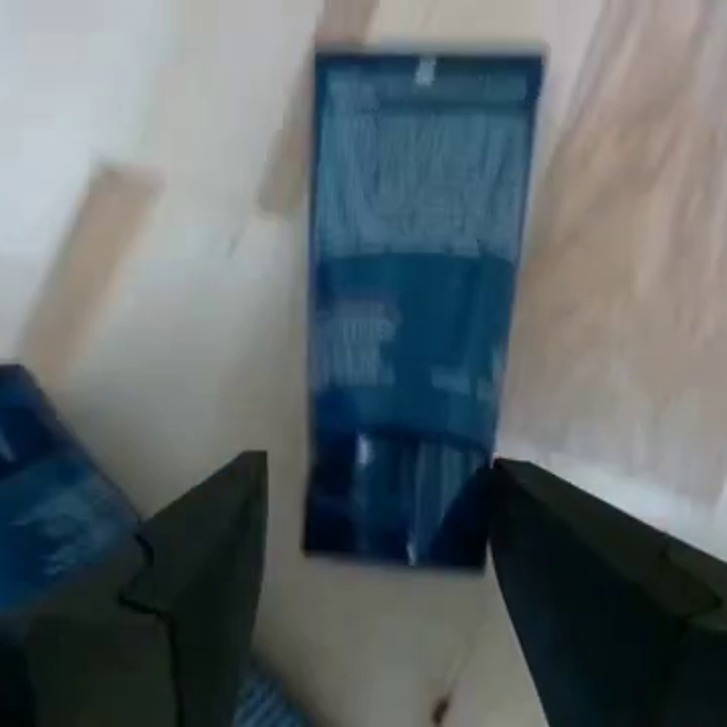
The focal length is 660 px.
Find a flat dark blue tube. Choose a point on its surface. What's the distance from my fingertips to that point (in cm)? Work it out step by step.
Where the fingertips would meet: pixel (379, 477), depth: about 10.9 cm
Flat dark blue tube: pixel (421, 303), depth: about 10.2 cm
Ahead = object depth - fingertip depth = 10.2 - 10.9 = -0.7 cm
Right of the fingertips: about 0.6 cm
Down from the fingertips: about -2.8 cm
Distance = sqrt(ahead^2 + right^2 + down^2) = sqrt((-0.7)^2 + 0.6^2 + (-2.8)^2) = 2.9 cm
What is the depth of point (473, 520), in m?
0.095
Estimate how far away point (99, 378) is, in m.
0.128
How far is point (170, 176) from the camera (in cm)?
13.4
